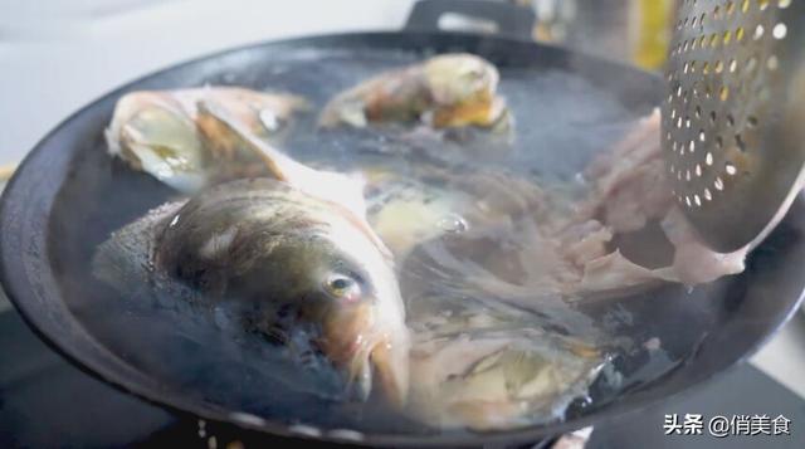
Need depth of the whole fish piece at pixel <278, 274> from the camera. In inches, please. 22.0 in.
